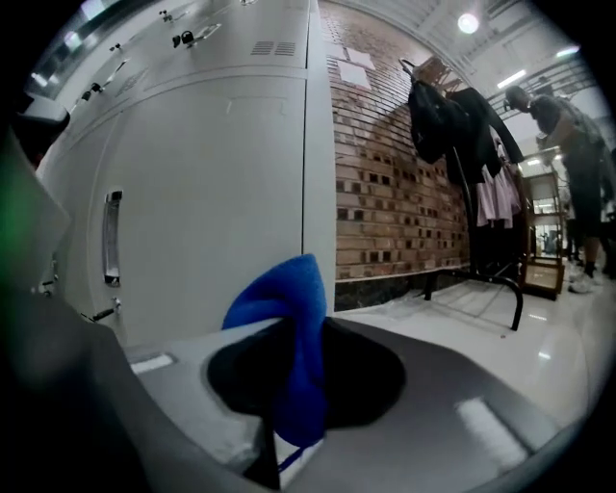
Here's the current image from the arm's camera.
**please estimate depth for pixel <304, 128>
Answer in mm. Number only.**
126

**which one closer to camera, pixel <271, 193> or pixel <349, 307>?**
pixel <271, 193>

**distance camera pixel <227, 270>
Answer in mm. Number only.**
116

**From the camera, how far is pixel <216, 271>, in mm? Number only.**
113

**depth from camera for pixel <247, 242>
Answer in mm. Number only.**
118

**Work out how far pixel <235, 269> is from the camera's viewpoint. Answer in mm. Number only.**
117

